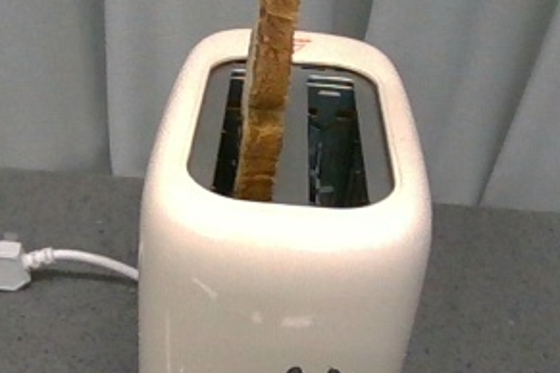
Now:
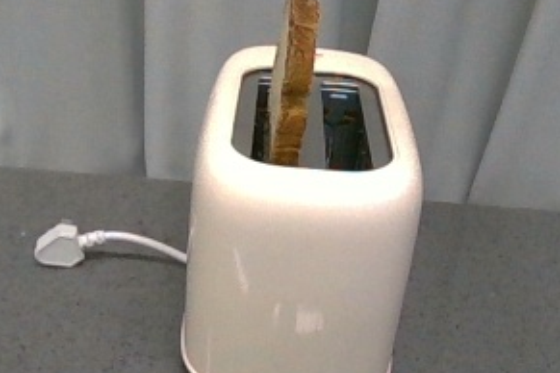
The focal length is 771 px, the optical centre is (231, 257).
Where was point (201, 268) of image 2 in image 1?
[153, 320]
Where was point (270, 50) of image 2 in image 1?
[245, 37]
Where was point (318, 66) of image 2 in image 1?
[304, 57]
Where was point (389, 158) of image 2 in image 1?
[389, 185]
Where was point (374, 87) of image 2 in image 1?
[372, 83]
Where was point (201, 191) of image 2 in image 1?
[150, 228]
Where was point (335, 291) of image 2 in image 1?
[319, 354]
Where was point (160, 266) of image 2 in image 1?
[120, 288]
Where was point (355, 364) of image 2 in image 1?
out of view
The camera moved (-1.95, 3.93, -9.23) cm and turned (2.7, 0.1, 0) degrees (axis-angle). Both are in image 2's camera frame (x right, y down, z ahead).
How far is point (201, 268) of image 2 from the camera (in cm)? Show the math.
Match in image 1: (153, 320)
Lens distortion: small
With the camera's turn undone = (153, 320) rotated by (-2.7, -0.1, 0) degrees = (151, 357)
Shift in y = 357 - 268 = 89 px
Pixels from centre = 357 - 257 = 100 px
Depth = (focal length · move down - pixels from centre · move ahead) / shift = (771 · 3.93 - 100 · (-9.23)) / 89 = (3030.03 - (-923)) / 89 = 3953.03 / 89 = 44.4 cm
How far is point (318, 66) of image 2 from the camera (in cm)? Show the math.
Match in image 1: (304, 57)
Lens distortion: small
With the camera's turn undone = (304, 57) rotated by (-2.7, -0.1, 0) degrees = (302, 95)
Shift in y = 95 - 66 = 29 px
Pixels from centre = 95 - 257 = -162 px
Depth = (focal length · move down - pixels from centre · move ahead) / shift = (771 · 3.93 - (-162) · (-9.23)) / 29 = (3030.03 - 1495.26) / 29 = 1534.77 / 29 = 52.9 cm
